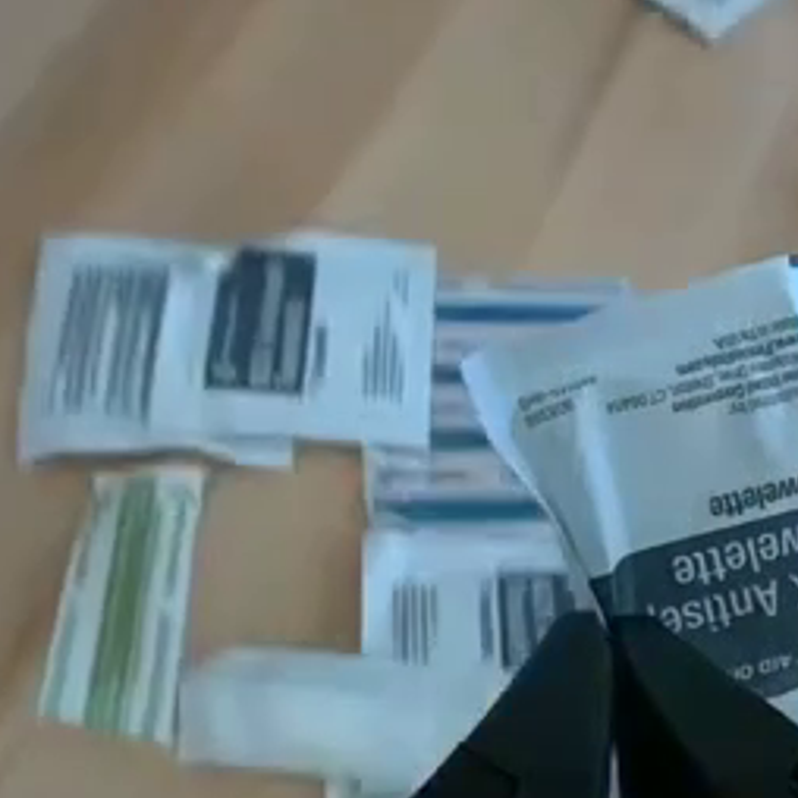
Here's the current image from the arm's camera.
Q1. Would the greenish striped strip have to shift left in the image to move horizontally toward the white towelette packet near (711,475)?
(A) no
(B) yes
A1. (A) no

Q2. To push the greenish striped strip away from the white towelette packet near (711,475), which side of the greenish striped strip does my hand go on, left or right, from the camera's view?
(A) right
(B) left
A2. (A) right

